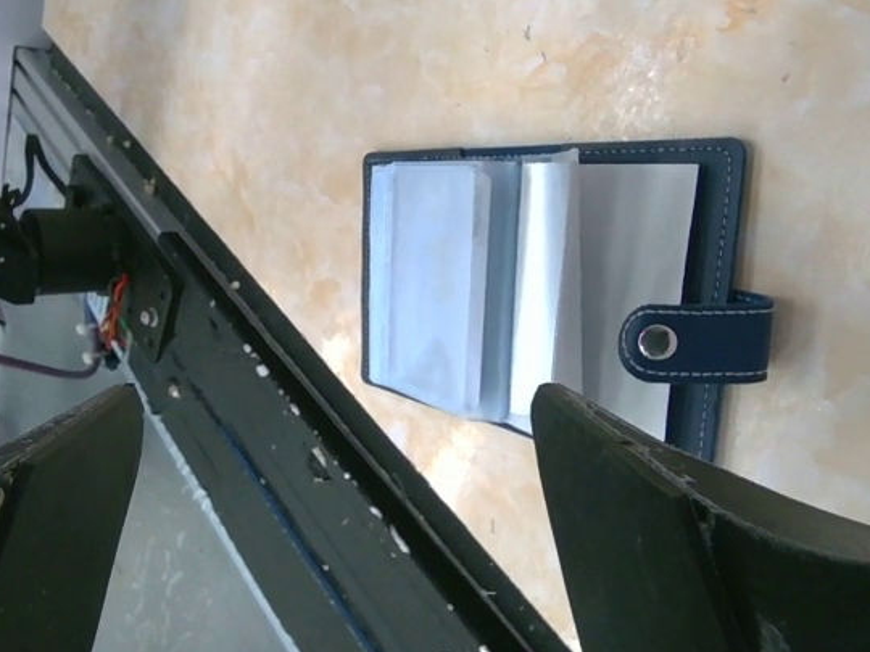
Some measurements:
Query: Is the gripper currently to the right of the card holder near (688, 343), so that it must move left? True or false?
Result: False
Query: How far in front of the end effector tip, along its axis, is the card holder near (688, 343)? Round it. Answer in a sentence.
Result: The fingertips would come level with the card holder near (688, 343) after a forward move of 3 cm.
